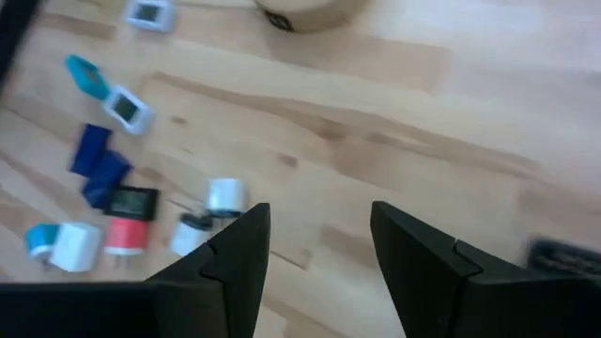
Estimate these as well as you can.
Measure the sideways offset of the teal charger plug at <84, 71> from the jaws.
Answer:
Left 26.9 centimeters.
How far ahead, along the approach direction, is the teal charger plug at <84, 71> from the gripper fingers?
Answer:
About 28.8 centimeters.
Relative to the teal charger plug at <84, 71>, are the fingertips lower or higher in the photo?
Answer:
Lower.
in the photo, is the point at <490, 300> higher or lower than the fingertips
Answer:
Lower.
